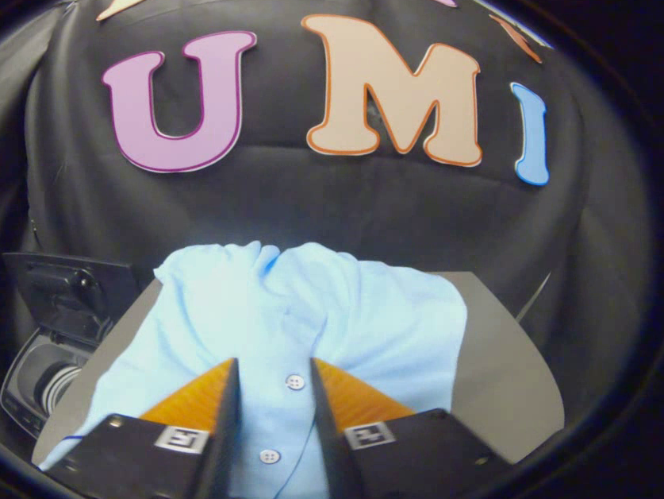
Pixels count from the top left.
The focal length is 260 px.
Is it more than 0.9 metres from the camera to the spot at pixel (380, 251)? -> No
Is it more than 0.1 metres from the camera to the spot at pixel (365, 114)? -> Yes
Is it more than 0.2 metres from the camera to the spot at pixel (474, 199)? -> Yes
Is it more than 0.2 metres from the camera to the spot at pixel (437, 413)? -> No
